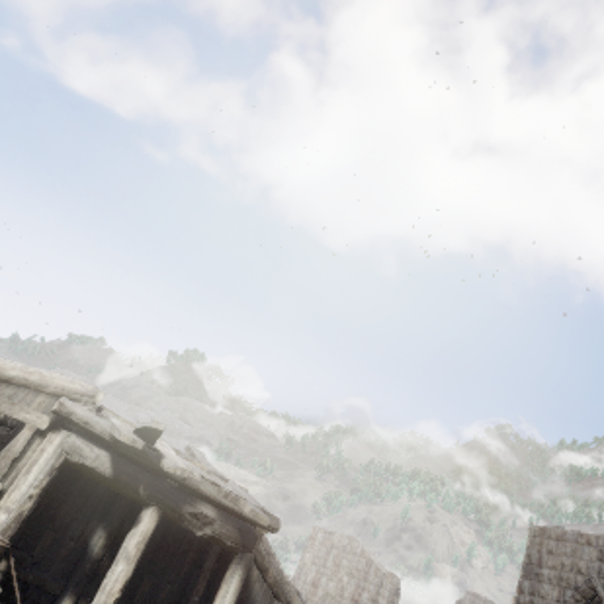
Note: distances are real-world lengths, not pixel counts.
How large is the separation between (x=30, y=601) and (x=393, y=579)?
3775cm

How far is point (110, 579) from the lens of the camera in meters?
13.2

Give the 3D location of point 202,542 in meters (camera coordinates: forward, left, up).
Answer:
(16.32, 2.03, -5.38)

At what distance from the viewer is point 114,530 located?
15.3m

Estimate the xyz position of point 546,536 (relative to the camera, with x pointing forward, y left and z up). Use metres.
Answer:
(20.72, -8.10, -7.47)

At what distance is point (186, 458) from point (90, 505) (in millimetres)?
2195

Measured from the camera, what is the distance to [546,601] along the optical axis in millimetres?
19612

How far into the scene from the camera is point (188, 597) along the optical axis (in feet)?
52.3

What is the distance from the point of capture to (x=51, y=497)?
14.9 m

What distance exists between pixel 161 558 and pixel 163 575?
1.20 ft

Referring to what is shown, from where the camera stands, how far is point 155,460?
534 inches

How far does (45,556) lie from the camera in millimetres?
14790

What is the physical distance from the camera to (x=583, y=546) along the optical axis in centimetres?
1927

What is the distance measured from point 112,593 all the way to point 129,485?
1.76 metres

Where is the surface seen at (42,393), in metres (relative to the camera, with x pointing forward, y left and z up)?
(13.12, 4.61, -1.54)

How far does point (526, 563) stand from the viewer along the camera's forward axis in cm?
2092
